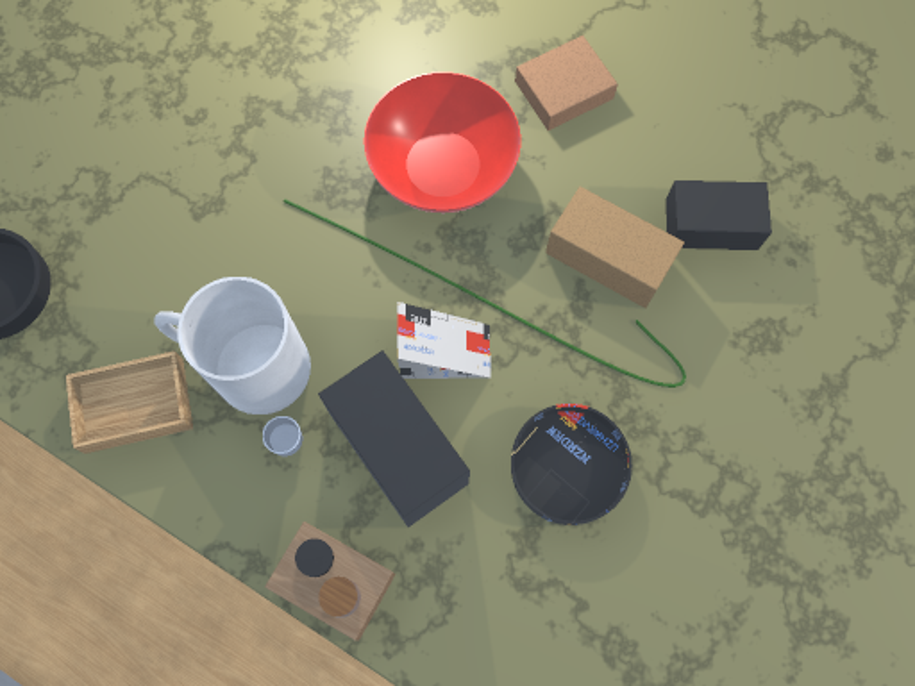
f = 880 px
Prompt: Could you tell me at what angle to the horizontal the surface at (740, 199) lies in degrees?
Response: 0°

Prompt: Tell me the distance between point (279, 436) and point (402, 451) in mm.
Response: 133mm

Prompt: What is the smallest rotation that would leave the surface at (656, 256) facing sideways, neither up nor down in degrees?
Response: 90°

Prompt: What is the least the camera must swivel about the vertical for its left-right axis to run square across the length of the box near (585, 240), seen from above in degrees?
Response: 59°

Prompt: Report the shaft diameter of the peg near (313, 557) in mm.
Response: 30mm

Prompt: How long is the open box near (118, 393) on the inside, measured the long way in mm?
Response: 88mm

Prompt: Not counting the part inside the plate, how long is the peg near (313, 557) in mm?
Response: 9mm

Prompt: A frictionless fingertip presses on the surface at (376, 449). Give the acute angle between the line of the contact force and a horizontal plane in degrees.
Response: 90°

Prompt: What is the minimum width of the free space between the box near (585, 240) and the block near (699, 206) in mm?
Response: 11mm

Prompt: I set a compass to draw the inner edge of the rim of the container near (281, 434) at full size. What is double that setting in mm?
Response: 30mm

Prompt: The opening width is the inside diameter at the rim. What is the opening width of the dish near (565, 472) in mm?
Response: 98mm

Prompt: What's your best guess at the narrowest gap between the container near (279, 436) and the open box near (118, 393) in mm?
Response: 66mm

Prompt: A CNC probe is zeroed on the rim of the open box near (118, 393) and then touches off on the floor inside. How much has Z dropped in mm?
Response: 22mm

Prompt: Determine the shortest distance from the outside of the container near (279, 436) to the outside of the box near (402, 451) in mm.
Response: 27mm

